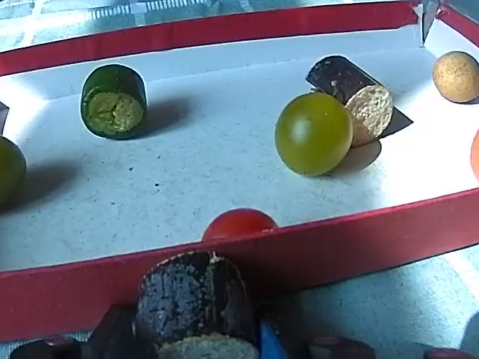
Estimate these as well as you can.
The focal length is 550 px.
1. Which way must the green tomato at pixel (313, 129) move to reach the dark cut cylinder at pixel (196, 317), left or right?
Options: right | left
left
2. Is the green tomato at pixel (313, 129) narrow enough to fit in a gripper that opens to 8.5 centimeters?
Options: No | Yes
Yes
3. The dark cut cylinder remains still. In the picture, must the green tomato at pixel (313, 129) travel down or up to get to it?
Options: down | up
down
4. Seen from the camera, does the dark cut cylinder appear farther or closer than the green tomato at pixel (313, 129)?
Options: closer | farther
closer
